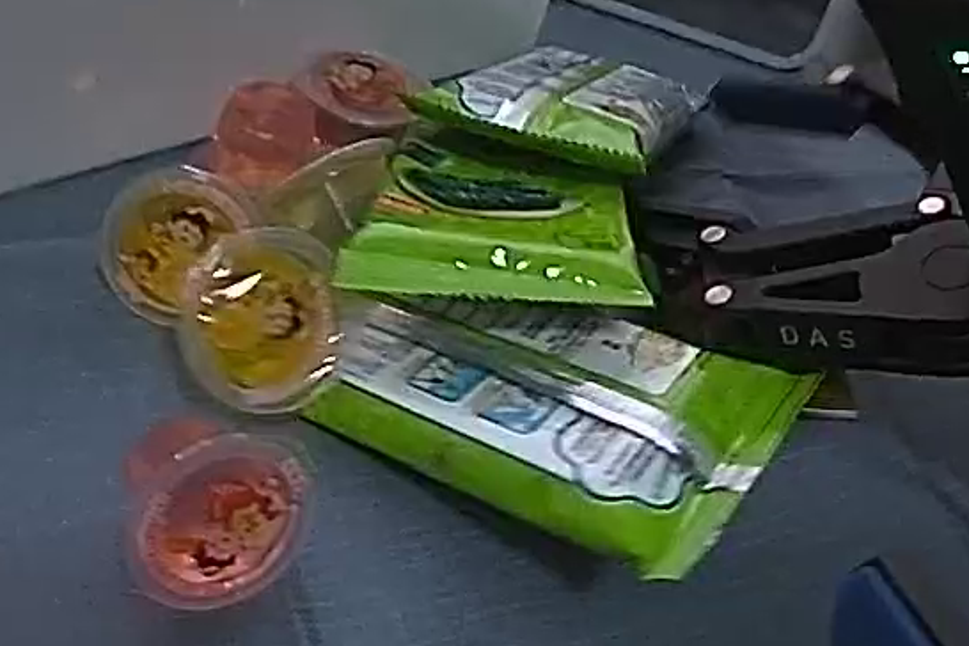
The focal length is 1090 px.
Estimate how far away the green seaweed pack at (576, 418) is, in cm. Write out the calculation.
Physical span ≈ 11.7 cm
Opposite edges: (344, 331), (751, 484)
Apparent span = sqrt((751 - 344)^2 + (484 - 331)^2) = 435 px
Depth = focal length * physical span / apparent span = 1090 * 11.7 / 435 = 29.3 cm
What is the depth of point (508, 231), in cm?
28.9
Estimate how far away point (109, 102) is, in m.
0.335
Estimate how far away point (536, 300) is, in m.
0.286
